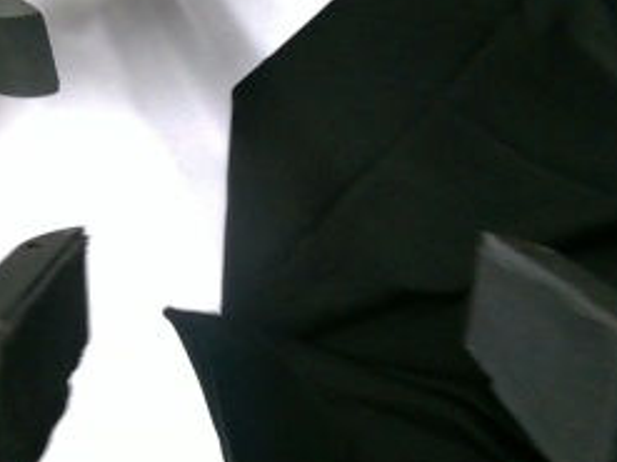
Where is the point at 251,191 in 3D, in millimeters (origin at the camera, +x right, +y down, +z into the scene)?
(-17, -11, 154)

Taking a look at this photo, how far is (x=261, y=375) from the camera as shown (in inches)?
5.02

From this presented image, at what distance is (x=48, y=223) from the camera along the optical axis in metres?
0.171

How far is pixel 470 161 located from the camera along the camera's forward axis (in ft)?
0.454

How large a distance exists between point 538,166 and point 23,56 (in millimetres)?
111

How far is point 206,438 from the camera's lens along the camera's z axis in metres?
0.130

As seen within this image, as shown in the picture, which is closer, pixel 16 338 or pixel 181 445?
pixel 16 338

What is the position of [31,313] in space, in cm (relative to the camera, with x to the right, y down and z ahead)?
(-3.6, 1.1, 6.7)

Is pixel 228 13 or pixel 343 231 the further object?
pixel 228 13

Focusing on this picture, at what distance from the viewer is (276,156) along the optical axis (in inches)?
6.14

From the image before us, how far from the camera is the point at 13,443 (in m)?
0.061

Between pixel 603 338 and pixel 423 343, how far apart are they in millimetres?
55

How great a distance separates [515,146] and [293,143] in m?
0.056

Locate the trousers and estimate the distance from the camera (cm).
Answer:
[493,108], 14.3 cm

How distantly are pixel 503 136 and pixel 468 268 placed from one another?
3.5cm

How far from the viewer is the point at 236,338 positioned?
5.26 inches

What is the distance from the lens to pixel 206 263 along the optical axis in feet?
0.491

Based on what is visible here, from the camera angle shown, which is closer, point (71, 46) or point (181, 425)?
point (181, 425)
